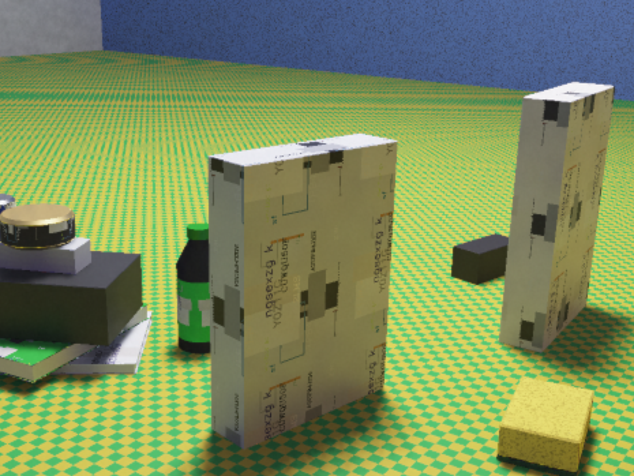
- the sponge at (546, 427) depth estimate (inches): 31.2
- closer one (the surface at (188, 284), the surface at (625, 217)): surface at (188, 284)
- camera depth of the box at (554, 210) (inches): 39.3
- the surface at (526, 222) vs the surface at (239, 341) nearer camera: surface at (239, 341)
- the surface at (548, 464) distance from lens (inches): 31.0
